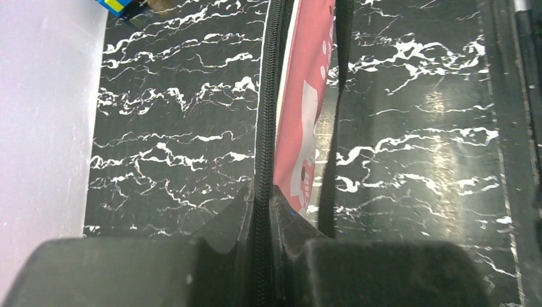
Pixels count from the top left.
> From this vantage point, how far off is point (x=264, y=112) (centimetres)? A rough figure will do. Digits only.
14
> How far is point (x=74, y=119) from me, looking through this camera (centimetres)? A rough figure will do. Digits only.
56
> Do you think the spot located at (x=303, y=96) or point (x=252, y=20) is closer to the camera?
spot located at (x=303, y=96)
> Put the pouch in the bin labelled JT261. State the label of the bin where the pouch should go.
JT261
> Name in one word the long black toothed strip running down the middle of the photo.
Zipper
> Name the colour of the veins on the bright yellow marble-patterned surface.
White, but the surface is black, not yellow.
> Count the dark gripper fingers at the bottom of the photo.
There are two dark gripper fingers.
